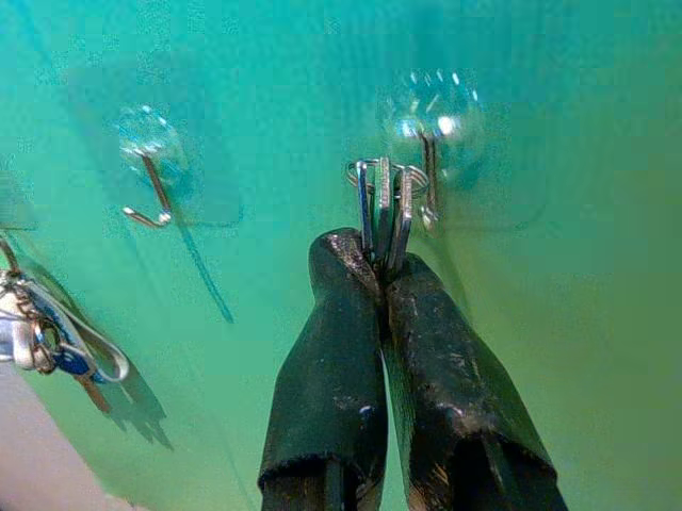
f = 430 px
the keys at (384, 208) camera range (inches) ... 4
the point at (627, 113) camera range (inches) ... 4
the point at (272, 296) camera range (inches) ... 6
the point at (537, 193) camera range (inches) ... 4
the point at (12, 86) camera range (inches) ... 6
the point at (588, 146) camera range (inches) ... 4
